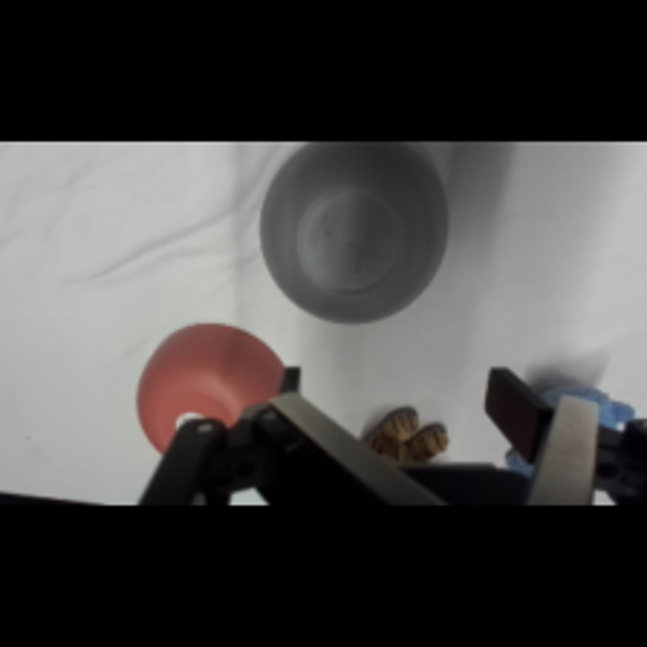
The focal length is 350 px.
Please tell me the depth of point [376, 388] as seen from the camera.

39.4 centimeters

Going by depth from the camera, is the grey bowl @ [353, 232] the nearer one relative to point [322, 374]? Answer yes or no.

yes

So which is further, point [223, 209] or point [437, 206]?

point [223, 209]

